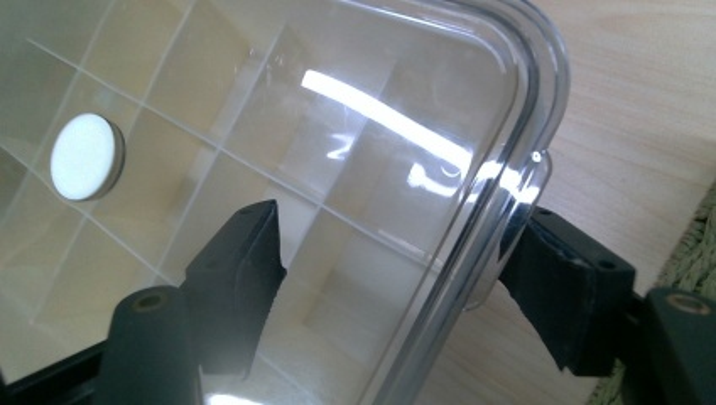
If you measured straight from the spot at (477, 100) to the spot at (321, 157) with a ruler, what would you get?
roughly 8.8 cm

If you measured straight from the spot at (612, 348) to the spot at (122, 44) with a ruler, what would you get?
roughly 25.6 cm

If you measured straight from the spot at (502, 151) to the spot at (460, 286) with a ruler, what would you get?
roughly 3.8 cm

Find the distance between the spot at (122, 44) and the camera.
roughly 20.6 cm

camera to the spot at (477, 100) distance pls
roughly 13.5 cm

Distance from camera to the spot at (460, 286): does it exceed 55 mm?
yes

